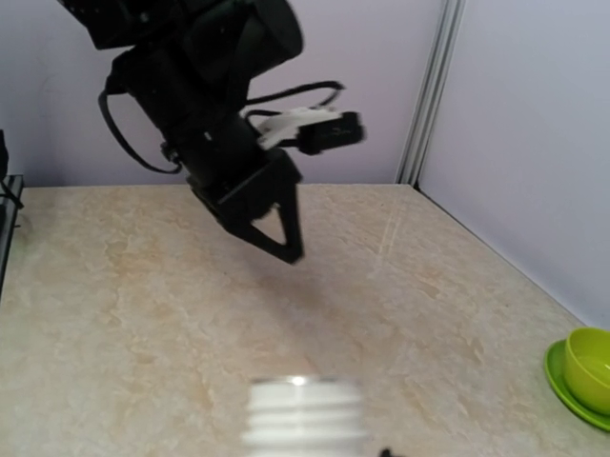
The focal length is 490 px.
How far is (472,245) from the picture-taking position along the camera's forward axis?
77.4 cm

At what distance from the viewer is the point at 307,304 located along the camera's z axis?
55.4 centimetres

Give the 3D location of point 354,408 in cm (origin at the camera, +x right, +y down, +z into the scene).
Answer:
(1.0, 3.4, 8.8)

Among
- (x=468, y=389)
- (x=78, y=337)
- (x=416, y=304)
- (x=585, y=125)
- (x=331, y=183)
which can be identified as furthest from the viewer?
(x=331, y=183)

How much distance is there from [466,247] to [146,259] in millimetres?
492

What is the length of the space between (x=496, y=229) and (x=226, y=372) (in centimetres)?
56.9

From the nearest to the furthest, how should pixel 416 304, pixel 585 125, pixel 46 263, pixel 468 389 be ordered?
pixel 468 389, pixel 46 263, pixel 416 304, pixel 585 125

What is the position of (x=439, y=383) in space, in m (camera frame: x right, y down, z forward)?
(0.142, 0.157, 0.472)

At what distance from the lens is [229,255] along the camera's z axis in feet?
2.016

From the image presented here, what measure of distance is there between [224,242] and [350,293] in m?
0.181

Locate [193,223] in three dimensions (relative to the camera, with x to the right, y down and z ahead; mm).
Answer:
(-149, -8, 674)

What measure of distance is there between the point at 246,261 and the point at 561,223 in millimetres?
473

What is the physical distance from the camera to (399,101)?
93.3 cm

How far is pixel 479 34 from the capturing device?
816mm

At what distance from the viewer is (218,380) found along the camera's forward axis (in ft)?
1.397

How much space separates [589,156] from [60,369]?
0.711m

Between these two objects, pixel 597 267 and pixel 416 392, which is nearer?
pixel 416 392

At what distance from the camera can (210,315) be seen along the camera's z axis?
505 mm

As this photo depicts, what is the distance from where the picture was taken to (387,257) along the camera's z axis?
0.685 m

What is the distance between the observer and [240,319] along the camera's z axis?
20.03 inches

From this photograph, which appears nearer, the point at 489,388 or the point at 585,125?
the point at 489,388

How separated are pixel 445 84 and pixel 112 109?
616 millimetres

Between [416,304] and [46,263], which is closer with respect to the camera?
[46,263]
